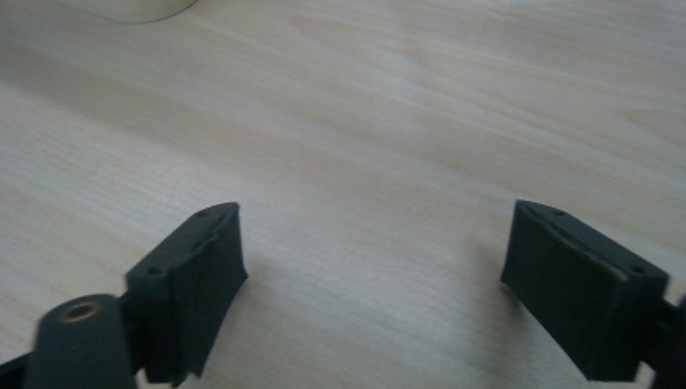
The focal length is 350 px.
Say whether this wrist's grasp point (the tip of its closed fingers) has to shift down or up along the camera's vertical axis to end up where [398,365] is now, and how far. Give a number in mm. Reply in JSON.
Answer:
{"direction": "down", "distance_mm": 41}

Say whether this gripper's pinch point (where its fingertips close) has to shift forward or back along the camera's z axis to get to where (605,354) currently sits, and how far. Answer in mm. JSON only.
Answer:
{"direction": "back", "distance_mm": 49}

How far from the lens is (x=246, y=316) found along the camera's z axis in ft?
0.343

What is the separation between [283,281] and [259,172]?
0.041 metres

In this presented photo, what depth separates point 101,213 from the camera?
0.398 feet

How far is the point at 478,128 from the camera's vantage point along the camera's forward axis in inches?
5.38

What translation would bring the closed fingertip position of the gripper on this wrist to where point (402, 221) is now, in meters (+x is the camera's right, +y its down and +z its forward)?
(0.011, 0.003, 0.006)

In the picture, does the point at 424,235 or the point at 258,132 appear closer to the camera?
the point at 424,235

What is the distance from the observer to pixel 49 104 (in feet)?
0.477

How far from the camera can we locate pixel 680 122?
137mm

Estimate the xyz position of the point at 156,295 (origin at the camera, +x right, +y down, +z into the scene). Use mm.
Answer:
(-32, 18, 60)

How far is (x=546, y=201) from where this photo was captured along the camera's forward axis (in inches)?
4.78

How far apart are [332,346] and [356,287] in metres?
0.018

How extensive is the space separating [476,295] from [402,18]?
0.131 metres

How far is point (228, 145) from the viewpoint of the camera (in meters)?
0.134

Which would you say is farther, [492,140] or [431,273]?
[492,140]

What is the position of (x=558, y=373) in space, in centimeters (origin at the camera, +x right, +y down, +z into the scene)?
(6.0, 5.0, 9.7)

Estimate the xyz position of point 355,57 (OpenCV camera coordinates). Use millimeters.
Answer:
(6, -61, 156)

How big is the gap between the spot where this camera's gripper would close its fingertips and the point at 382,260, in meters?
0.015

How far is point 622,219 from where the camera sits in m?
0.118

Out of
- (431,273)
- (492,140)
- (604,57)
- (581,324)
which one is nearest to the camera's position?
(581,324)

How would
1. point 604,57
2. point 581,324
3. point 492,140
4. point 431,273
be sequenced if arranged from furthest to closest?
point 604,57 > point 492,140 > point 431,273 > point 581,324

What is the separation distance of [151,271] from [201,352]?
0.068ft

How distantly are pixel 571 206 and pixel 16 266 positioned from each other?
0.185m

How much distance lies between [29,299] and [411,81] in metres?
0.154

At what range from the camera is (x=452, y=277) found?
0.109 m
